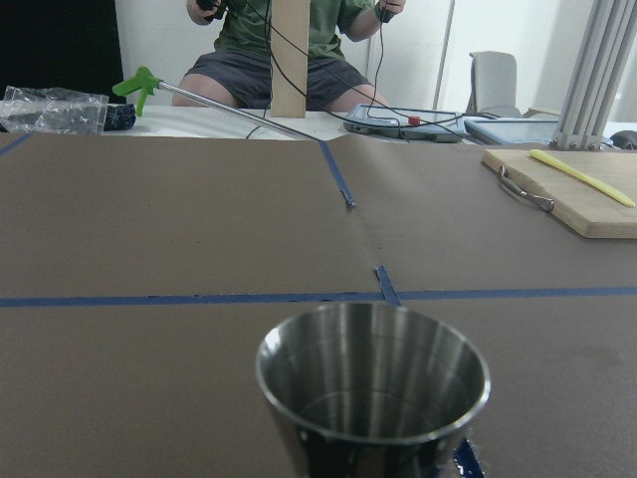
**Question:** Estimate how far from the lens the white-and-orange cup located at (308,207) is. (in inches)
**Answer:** I can't tell, because I don't see any white-and-orange cup.

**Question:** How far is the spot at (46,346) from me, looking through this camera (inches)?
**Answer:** 10.5 in

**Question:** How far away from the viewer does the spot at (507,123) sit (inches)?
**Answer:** 47.5 in

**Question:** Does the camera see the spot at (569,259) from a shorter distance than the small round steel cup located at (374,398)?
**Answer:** no

